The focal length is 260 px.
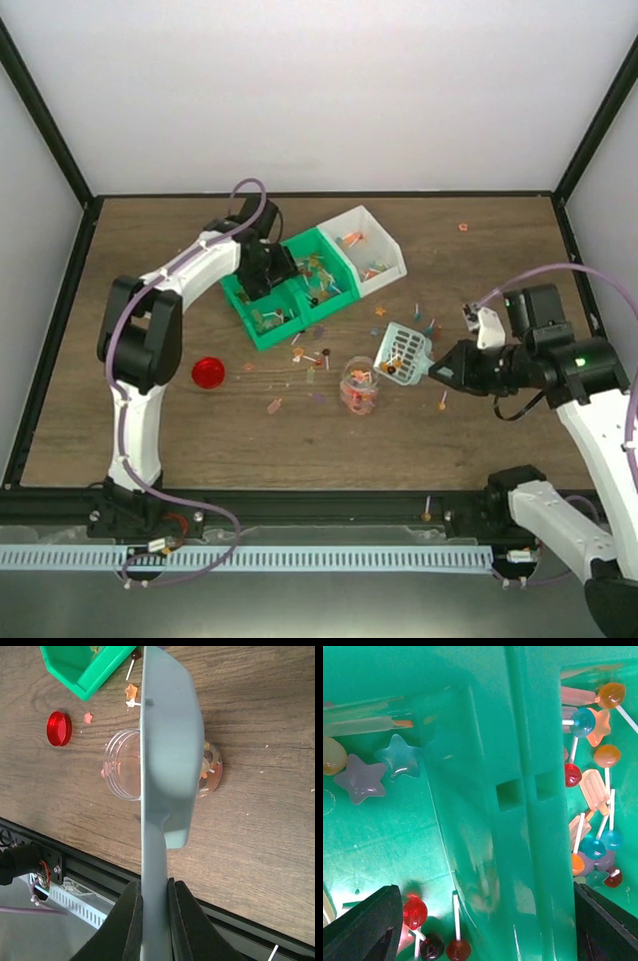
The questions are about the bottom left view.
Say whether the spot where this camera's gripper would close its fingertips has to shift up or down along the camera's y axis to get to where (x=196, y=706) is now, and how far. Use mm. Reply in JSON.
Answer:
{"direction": "up", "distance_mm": 73}

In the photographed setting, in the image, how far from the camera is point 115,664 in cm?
35.0

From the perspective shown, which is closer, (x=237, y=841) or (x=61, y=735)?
(x=237, y=841)

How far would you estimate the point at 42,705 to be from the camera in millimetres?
516

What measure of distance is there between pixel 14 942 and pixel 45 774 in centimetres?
49.1

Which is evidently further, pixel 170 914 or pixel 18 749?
pixel 18 749

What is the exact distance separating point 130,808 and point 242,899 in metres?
0.198

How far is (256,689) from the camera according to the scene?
0.274 m

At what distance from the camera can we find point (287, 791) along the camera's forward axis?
264 millimetres

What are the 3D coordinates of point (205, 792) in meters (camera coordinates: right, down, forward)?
(0.053, -0.012, 0.289)

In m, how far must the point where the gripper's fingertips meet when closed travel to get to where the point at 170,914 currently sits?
0.018

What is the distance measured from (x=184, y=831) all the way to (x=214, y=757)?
174mm

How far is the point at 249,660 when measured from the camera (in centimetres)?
27.6

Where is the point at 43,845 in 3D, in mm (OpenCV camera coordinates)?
(-241, 88, 531)

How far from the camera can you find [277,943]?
281mm

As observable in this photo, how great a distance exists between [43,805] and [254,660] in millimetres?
470

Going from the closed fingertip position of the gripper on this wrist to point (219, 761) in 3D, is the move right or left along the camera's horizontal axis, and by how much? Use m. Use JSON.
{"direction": "right", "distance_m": 0.069}

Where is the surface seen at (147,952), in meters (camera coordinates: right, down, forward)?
(-0.003, 0.043, 0.073)

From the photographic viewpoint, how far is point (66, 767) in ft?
1.584

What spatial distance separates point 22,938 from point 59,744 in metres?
0.518

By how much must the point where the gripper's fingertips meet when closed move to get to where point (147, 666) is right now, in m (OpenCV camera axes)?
(-0.004, -0.093, 0.013)

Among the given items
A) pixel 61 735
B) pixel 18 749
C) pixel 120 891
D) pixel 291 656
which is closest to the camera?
pixel 291 656

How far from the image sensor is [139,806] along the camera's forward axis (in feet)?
1.258

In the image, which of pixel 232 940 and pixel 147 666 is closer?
pixel 147 666

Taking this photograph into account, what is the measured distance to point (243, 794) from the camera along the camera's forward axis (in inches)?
11.47

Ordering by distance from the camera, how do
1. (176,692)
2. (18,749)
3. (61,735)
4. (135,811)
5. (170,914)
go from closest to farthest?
(170,914) < (176,692) < (135,811) < (61,735) < (18,749)

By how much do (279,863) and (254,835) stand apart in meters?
0.038
